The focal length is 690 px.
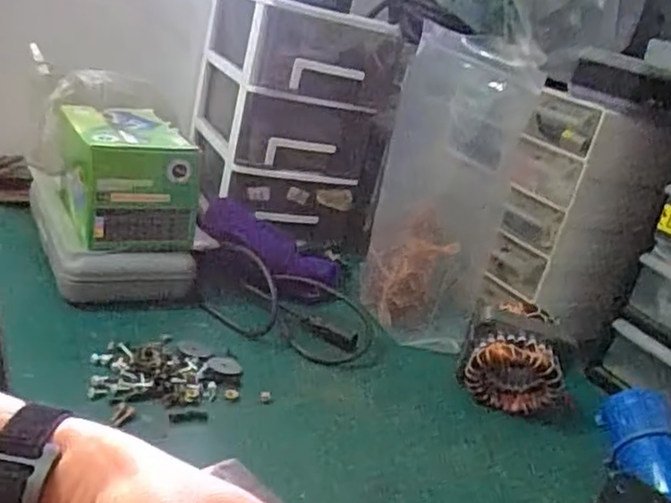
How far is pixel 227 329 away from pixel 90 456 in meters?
0.37

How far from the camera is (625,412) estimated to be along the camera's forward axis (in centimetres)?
56.3

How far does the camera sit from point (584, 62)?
2.430 feet

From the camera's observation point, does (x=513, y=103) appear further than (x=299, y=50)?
No

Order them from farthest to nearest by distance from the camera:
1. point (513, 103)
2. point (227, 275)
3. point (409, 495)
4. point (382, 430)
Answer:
point (227, 275) > point (513, 103) > point (382, 430) > point (409, 495)

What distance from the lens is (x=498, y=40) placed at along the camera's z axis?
2.456ft

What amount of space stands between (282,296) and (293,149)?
19.8cm

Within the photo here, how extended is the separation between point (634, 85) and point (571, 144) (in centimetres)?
8.3

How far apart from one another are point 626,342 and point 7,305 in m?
0.71

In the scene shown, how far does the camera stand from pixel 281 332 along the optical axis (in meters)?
0.66

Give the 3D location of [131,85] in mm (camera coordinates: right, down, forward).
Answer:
(-252, -205, 851)

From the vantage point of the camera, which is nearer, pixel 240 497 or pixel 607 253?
pixel 240 497

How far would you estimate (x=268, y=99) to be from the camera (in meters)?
0.79

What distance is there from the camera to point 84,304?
631 mm

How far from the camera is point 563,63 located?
2.574 ft

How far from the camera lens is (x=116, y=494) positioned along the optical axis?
0.876 feet

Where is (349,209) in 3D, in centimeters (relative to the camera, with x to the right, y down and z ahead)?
(1.8, -5.4, 88.8)

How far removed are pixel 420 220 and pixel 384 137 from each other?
0.426 ft

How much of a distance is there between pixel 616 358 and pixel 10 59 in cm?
87.5

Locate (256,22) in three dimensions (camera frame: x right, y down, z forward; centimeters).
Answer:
(-8.7, -25.0, 75.1)

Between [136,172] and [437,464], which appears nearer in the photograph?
[437,464]

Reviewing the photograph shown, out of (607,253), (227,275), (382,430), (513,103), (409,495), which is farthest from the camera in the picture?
(607,253)

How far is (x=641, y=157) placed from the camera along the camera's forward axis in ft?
2.37
